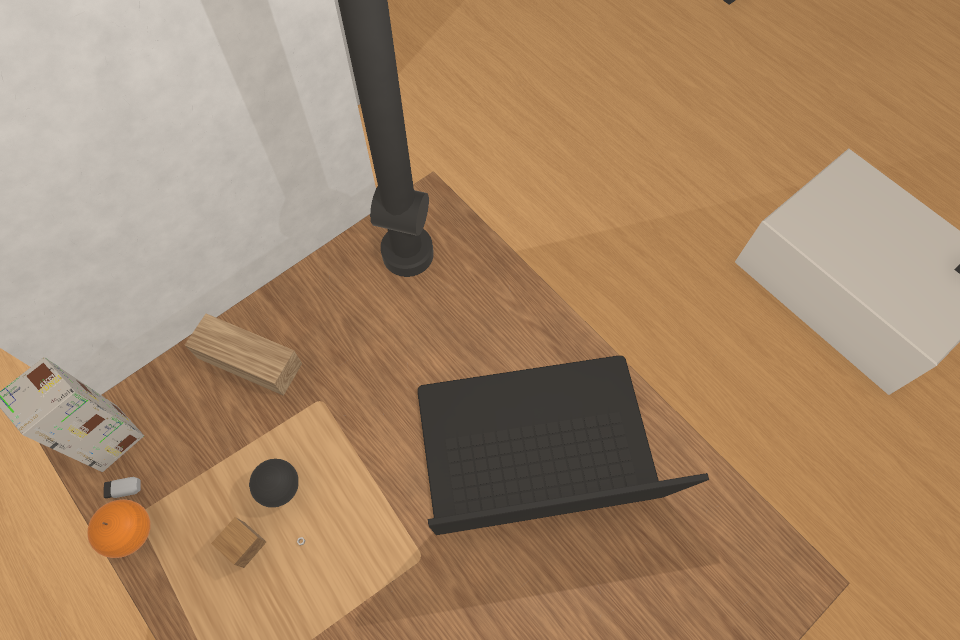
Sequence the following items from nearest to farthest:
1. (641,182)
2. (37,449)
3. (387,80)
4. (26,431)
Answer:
(387,80)
(26,431)
(37,449)
(641,182)

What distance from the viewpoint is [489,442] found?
1.01 metres

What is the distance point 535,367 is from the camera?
3.542 feet

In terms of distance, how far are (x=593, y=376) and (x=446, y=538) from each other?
325 mm

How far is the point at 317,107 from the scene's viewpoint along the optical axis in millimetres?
1308

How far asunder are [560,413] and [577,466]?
83mm

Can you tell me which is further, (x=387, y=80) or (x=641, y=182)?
(x=641, y=182)

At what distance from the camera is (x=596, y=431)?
102.3 cm

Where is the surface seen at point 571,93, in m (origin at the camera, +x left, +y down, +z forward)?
(-0.315, -0.779, 2.379)

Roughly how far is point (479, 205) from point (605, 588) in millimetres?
1446

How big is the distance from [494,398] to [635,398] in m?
0.21

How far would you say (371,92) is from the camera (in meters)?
0.79

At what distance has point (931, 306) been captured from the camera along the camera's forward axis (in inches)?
69.98

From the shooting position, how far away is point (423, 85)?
7.849ft

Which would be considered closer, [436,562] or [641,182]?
[436,562]

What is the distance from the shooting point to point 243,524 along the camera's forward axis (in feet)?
3.07

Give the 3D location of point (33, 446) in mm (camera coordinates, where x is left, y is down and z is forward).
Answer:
(1191, 338, 1846)
